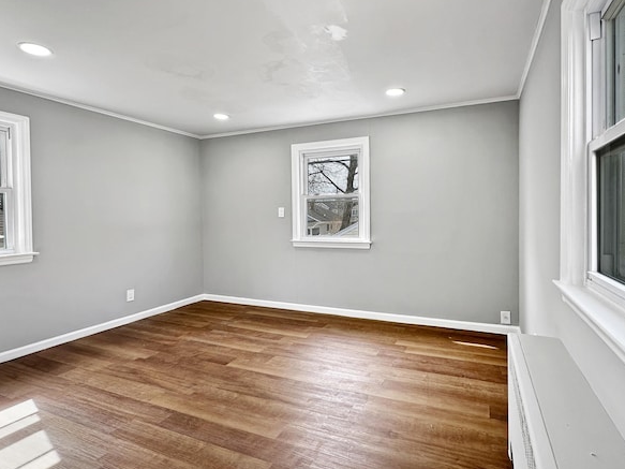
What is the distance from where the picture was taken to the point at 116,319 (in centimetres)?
403

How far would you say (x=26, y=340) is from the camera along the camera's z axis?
3266 millimetres

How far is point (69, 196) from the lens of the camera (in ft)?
11.6

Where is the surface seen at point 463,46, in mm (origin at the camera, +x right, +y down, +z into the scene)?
(1034, -1281, 2314)

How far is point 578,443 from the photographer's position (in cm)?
86

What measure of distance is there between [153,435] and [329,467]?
102cm

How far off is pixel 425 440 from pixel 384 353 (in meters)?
1.18

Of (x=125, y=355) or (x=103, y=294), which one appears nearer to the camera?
(x=125, y=355)

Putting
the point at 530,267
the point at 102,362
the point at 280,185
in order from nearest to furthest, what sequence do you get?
the point at 530,267, the point at 102,362, the point at 280,185

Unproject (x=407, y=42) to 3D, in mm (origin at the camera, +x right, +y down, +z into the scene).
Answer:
(635, -1273, 2259)

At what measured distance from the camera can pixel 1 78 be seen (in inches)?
114

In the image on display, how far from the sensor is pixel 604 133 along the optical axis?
115 cm

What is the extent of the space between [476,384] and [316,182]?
9.16 ft

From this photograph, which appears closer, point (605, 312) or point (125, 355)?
point (605, 312)

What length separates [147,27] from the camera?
2.10 meters

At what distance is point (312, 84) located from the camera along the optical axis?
2987 mm

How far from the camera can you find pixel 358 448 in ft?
6.13

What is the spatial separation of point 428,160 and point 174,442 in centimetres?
328

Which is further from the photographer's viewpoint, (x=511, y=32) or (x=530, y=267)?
(x=530, y=267)

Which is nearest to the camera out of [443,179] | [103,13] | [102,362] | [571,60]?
[571,60]

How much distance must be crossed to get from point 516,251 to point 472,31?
2.17m

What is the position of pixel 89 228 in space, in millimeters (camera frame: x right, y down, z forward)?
(-2331, -71, 3736)

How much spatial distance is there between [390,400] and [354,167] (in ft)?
8.58
